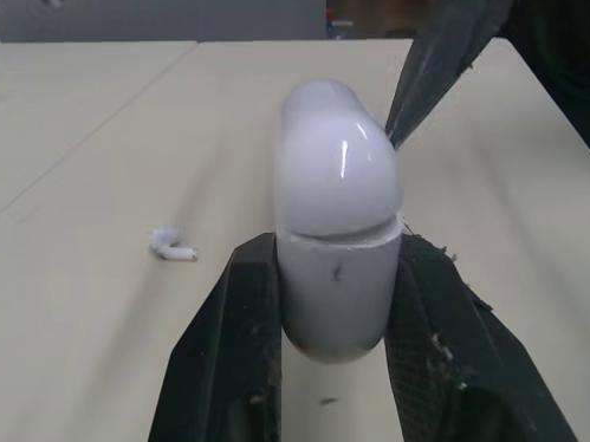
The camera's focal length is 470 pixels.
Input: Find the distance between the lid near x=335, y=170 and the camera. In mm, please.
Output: Maybe 66 mm.
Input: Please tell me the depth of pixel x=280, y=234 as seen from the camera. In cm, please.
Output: The camera is 7.5 cm from pixel x=280, y=234.
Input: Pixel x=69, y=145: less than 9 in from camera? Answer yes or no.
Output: No
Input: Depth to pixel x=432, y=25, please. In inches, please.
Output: It's about 3.6 in away.
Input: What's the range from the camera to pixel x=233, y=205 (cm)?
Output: About 27.8 cm from the camera.
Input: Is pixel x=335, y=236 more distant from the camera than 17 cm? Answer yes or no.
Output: No
